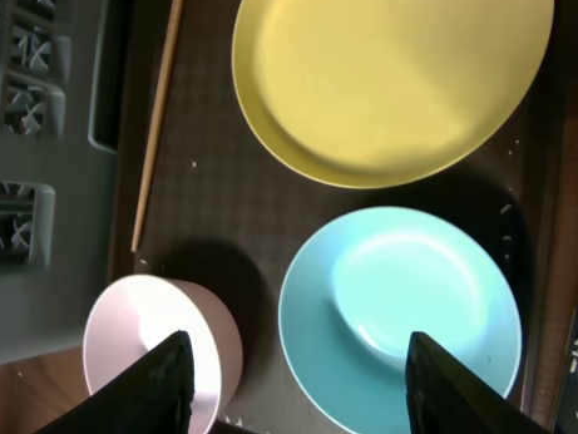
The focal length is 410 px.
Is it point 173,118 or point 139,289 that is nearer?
point 139,289

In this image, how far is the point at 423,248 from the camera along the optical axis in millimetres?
231

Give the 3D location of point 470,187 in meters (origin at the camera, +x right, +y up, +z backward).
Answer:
(0.103, 0.017, -0.228)

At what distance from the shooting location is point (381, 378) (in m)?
0.24

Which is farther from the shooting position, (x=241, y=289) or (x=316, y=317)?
(x=241, y=289)

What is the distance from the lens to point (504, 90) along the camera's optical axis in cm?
21.2

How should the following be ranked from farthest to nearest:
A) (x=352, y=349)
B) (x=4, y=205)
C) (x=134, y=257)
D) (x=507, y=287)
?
(x=134, y=257) → (x=4, y=205) → (x=352, y=349) → (x=507, y=287)

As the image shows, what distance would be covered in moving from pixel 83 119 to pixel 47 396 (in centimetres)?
26.3

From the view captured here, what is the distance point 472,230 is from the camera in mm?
227

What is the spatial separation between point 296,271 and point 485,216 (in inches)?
4.32

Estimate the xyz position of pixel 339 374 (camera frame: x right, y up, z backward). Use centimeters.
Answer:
(2.9, -9.1, -23.5)

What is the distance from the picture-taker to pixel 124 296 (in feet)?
0.94

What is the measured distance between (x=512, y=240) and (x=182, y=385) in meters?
0.20

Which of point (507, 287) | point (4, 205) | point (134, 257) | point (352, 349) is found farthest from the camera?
point (134, 257)

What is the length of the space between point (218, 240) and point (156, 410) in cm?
22.5

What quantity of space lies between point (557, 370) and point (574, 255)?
61mm

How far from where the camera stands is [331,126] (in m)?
0.26

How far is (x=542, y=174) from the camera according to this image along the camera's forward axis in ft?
0.70

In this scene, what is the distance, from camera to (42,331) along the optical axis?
298 millimetres

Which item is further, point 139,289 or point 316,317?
point 139,289

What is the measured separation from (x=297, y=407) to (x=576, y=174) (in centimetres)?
21.6

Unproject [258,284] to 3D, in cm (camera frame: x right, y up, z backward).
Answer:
(-2.1, -4.7, -28.4)

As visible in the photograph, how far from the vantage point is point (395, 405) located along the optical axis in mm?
225
